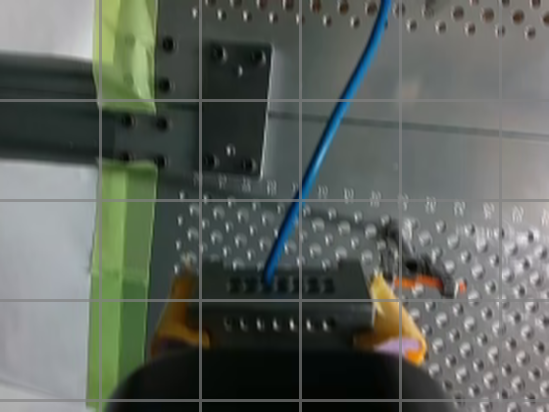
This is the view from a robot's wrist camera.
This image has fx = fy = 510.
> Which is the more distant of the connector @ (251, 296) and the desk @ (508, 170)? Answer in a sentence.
Out of the connector @ (251, 296) and the desk @ (508, 170), the one further from the camera is the desk.
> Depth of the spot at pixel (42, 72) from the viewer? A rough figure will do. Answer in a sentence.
In camera coordinates, the spot at pixel (42, 72) has a depth of 43 cm.
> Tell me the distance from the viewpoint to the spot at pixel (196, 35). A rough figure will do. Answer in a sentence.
The range from the camera to the spot at pixel (196, 35) is 40 cm.
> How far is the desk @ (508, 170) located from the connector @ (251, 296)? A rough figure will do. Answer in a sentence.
The actual distance between the desk @ (508, 170) and the connector @ (251, 296) is close to 31 cm.
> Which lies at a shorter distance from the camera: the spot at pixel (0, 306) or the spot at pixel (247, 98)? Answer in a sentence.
Of the spot at pixel (247, 98) and the spot at pixel (0, 306), the one nearer the lens is the spot at pixel (247, 98).
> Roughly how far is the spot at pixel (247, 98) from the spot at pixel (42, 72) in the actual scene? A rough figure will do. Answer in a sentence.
The real-world distance between the spot at pixel (247, 98) and the spot at pixel (42, 72) is approximately 18 cm.
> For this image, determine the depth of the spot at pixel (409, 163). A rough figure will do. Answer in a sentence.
The spot at pixel (409, 163) is at a depth of 38 cm.
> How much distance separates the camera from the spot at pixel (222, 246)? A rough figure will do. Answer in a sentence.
From where the picture was taken, the spot at pixel (222, 246) is about 41 cm away.
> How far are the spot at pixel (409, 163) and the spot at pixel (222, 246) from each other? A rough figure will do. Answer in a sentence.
Between the spot at pixel (409, 163) and the spot at pixel (222, 246), the distance is 16 cm.
